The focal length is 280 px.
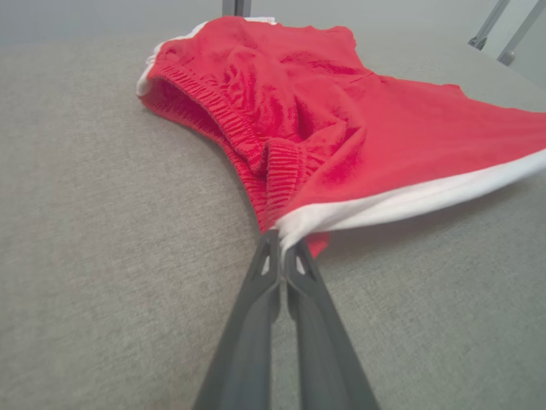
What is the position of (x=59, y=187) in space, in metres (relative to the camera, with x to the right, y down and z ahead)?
(-0.121, -0.010, 0.163)

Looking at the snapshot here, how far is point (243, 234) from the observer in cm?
16.4

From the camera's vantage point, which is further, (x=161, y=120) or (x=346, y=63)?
(x=346, y=63)

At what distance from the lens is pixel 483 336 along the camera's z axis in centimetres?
15.9

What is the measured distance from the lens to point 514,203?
231 mm

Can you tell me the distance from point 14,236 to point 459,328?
251mm

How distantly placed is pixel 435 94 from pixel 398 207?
195 millimetres

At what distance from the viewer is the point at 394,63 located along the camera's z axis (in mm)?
361

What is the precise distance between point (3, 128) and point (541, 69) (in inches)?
51.39

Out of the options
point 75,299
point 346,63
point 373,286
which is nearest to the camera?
point 75,299

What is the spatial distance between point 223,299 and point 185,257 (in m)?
0.031

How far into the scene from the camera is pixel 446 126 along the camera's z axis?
243 millimetres

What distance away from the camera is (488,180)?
173mm

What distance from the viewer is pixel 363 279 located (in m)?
0.163

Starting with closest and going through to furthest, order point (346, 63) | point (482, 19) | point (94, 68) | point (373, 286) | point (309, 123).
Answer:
1. point (373, 286)
2. point (309, 123)
3. point (94, 68)
4. point (346, 63)
5. point (482, 19)

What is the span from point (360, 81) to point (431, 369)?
0.248m

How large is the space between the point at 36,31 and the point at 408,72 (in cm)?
59.7

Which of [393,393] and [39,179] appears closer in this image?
[393,393]

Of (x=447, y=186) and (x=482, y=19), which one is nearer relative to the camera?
(x=447, y=186)

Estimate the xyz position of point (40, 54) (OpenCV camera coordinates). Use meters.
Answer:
(-0.205, -0.132, 0.252)

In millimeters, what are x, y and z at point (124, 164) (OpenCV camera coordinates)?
(-92, -25, 179)

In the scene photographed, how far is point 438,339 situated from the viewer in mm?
153

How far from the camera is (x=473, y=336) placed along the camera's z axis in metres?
0.158
